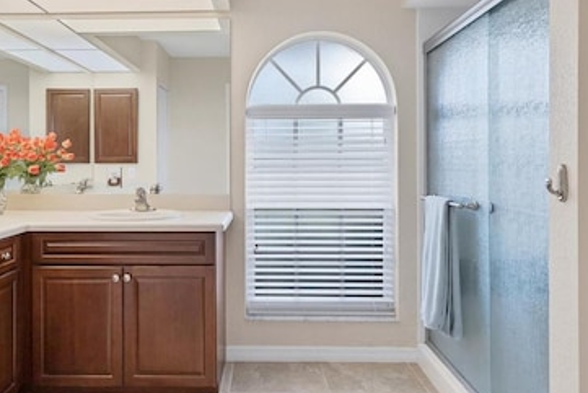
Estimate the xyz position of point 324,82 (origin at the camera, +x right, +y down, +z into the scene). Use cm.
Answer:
(19, -71, 325)

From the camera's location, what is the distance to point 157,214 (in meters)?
2.85

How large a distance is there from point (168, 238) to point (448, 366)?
5.24 ft

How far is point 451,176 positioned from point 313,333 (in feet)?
4.14

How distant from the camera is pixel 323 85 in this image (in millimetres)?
3252

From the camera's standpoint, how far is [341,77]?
128 inches

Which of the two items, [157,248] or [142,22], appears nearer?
[157,248]

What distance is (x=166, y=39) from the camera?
307cm

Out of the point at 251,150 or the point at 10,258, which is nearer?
the point at 10,258

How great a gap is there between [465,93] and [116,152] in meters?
1.96

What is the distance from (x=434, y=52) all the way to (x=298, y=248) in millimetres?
1402

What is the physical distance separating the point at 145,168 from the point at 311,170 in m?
1.02

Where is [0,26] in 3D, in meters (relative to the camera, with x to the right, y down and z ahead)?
(-1.71, -0.99, 2.85)

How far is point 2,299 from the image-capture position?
2278mm

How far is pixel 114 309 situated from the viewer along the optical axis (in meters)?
2.54

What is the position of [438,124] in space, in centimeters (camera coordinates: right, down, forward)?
(80, -41, 301)

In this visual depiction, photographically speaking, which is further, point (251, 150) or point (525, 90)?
point (251, 150)

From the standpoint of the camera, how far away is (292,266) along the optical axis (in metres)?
3.29

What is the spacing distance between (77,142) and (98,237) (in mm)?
797

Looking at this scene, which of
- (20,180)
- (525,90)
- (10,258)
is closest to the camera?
(525,90)

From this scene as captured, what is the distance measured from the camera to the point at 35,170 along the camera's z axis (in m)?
2.97

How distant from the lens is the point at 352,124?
3266mm

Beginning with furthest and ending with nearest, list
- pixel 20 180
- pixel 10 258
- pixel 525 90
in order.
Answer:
pixel 20 180 → pixel 10 258 → pixel 525 90
